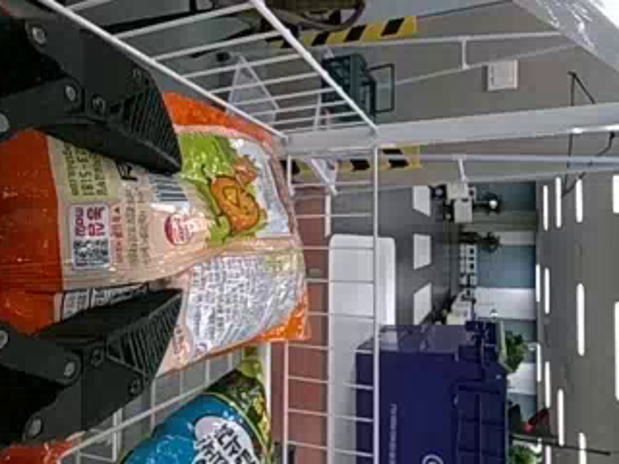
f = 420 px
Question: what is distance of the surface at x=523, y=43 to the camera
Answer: 69.1 inches

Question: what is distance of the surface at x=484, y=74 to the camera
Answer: 71.5 inches

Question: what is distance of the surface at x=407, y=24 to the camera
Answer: 78.4 inches

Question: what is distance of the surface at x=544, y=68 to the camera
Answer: 67.6 inches

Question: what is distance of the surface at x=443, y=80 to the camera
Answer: 74.4 inches

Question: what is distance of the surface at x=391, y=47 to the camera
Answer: 79.2 inches

